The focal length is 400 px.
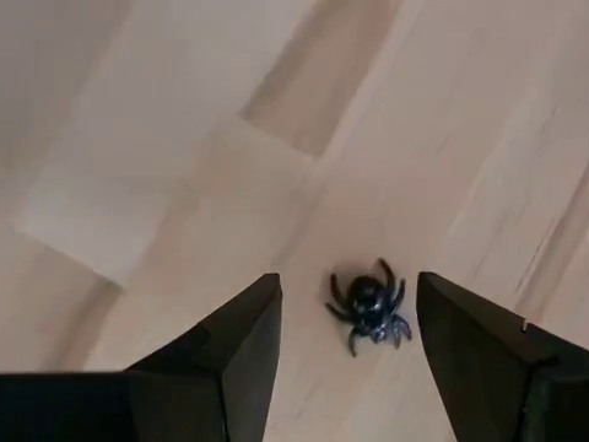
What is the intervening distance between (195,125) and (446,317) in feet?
0.33

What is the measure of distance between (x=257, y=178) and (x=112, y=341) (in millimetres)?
74

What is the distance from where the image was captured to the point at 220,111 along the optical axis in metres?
0.14

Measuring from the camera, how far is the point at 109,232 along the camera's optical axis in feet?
0.45

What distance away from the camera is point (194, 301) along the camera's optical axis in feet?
0.45

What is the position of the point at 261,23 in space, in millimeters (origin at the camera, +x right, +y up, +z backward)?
(-11, 67, -136)

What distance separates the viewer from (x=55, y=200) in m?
0.14

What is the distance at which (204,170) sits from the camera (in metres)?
0.14

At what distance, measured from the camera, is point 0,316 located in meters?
0.14

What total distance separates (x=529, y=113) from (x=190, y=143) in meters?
0.12

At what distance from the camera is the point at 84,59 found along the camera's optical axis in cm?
13.8

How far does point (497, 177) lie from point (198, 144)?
0.10 m

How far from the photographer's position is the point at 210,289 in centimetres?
13.7

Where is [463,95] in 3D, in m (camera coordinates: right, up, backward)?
(0.058, 0.043, -0.133)
